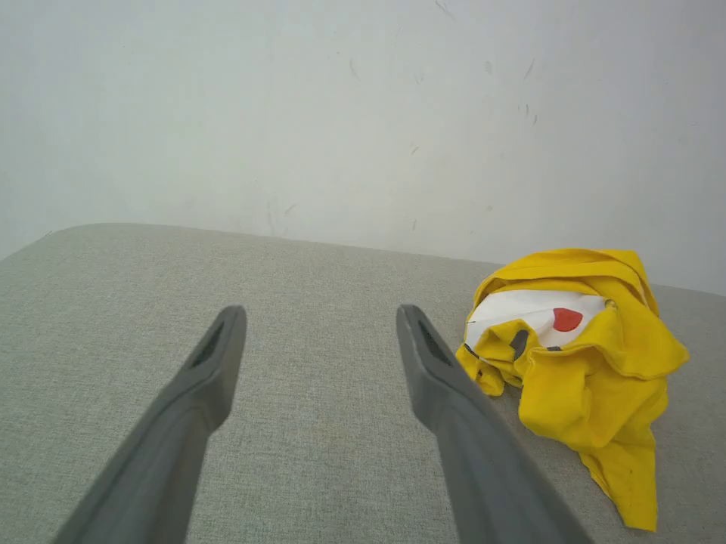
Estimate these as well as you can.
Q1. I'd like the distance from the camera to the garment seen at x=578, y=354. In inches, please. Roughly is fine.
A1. ~9 inches

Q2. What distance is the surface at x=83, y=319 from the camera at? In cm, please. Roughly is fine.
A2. ~30 centimetres

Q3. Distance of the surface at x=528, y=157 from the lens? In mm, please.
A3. ~635 millimetres

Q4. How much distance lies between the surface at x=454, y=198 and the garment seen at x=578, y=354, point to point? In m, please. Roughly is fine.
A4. ~0.47 metres

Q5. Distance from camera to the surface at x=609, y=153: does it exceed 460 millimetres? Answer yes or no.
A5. yes

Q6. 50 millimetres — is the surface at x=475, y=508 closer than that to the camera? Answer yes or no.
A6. no

